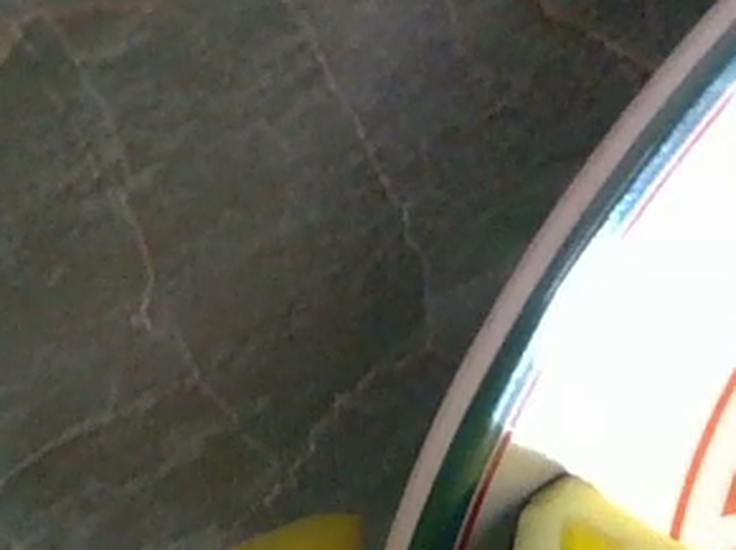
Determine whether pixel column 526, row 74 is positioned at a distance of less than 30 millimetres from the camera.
No.
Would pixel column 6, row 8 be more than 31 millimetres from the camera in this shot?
Yes.
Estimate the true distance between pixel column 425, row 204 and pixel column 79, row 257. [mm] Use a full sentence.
Pixel column 425, row 204 and pixel column 79, row 257 sit about 29 millimetres from each other.
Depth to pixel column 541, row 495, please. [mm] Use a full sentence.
From the lens, pixel column 541, row 495 is about 91 millimetres away.
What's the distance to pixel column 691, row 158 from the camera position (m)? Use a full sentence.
From the viewpoint of this photo, pixel column 691, row 158 is 0.081 metres away.
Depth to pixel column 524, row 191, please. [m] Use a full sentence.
Relative to the camera, pixel column 524, row 191 sits at a depth of 0.091 metres.
